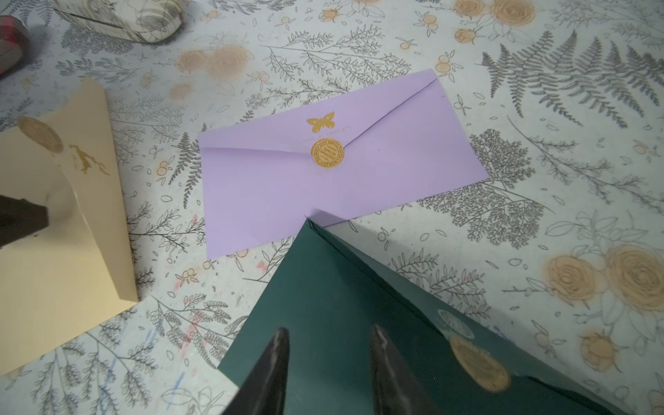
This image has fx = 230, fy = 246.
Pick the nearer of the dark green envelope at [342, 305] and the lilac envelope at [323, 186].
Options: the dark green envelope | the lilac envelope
the dark green envelope
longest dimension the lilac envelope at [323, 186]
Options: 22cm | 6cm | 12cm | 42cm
22cm
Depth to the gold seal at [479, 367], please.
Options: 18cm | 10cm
10cm
